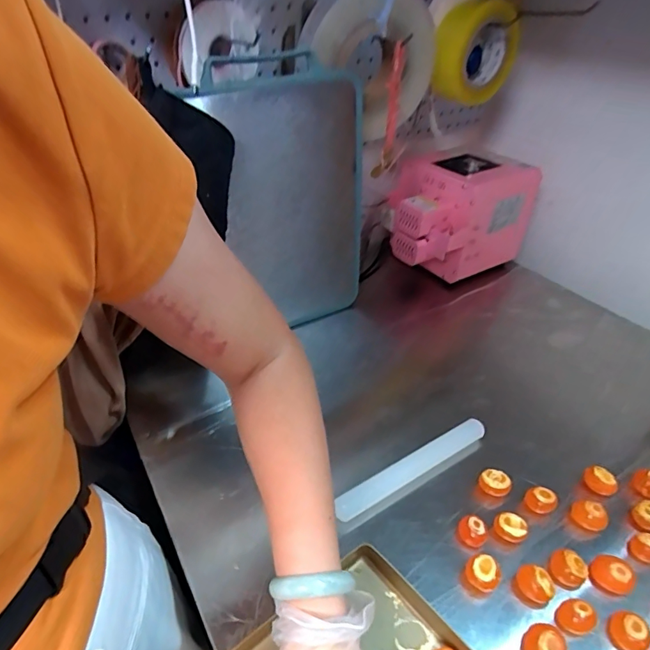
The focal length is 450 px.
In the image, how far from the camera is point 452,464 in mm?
538

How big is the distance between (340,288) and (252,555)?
1.545 ft

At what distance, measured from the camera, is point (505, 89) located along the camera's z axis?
3.270ft

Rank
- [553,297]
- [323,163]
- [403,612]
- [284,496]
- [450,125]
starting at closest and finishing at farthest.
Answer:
1. [284,496]
2. [403,612]
3. [323,163]
4. [553,297]
5. [450,125]

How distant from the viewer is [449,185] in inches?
30.69

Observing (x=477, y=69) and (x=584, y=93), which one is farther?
(x=584, y=93)

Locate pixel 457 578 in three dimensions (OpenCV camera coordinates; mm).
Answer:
(130, 253, 429)

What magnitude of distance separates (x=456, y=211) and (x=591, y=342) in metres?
0.30

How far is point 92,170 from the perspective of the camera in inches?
6.95

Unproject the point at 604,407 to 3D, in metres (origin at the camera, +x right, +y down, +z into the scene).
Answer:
(0.375, 0.116, 0.624)

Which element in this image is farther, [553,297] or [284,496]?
[553,297]

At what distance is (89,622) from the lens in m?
0.28

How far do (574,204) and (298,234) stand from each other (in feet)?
2.37

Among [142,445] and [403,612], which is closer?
[403,612]

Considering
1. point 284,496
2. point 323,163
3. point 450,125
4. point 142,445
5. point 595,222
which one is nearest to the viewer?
point 284,496

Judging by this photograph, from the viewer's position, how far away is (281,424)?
323 millimetres

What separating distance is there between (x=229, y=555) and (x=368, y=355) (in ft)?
1.24

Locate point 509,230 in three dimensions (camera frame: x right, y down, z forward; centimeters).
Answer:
(33.0, -16.4, 85.5)

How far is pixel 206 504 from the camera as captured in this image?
48.6cm

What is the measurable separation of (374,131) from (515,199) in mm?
259

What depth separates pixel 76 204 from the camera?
17.8 cm

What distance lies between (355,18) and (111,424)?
626mm

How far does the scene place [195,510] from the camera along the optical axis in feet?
1.58
